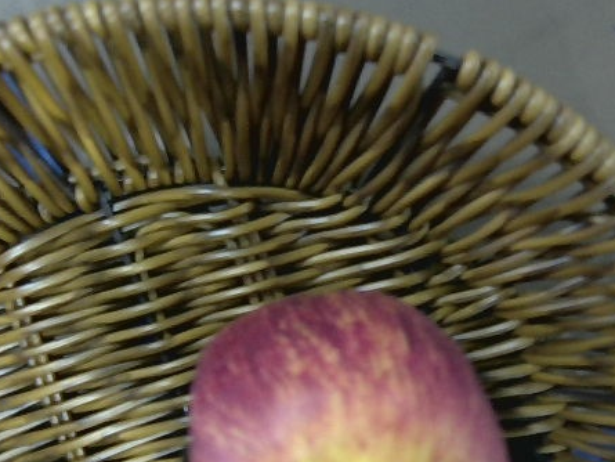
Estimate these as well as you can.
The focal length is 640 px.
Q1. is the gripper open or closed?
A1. can't tell, the gripper isn't visible in the photo.

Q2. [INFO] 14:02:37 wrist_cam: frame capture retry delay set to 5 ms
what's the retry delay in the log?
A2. 5 ms

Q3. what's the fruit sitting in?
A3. a woven wicker basket

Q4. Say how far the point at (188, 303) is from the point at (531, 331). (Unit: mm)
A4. 85

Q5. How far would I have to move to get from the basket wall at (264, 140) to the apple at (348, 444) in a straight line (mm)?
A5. 73

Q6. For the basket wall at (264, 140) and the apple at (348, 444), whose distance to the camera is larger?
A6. basket wall

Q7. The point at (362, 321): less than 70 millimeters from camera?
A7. no

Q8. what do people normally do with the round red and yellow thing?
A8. eat it

